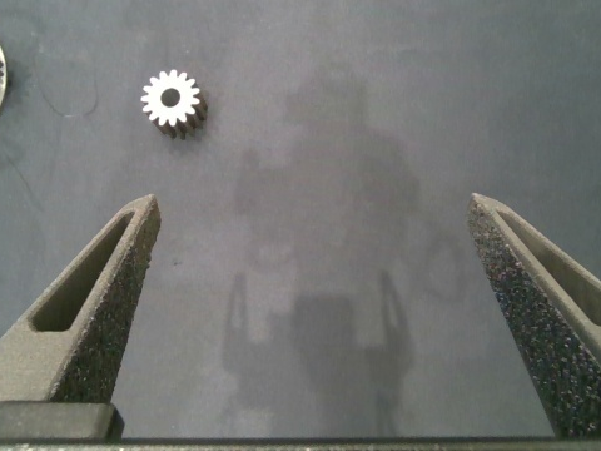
Prompt: Which one is deeper in the image, the surface at (x=1, y=412) or the smaller gear at (x=172, y=100)?
Response: smaller gear at (x=172, y=100)

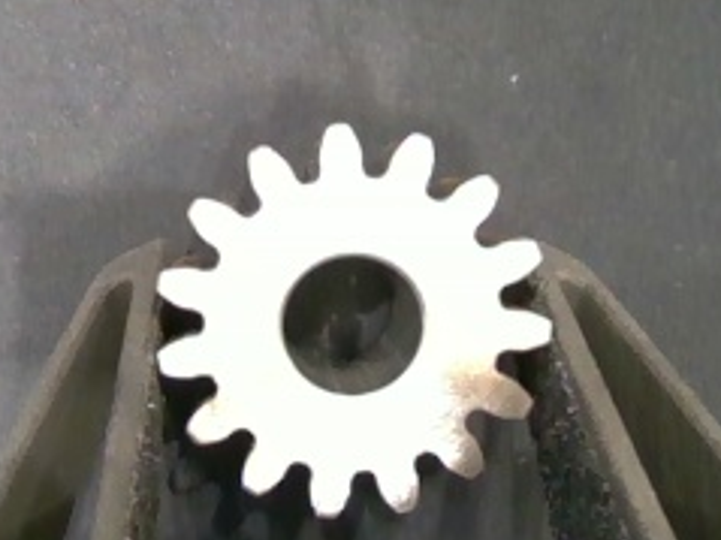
Prompt: Which one is deeper in the image, the surface at (x=324, y=257) or the surface at (x=598, y=167)?
Response: surface at (x=598, y=167)

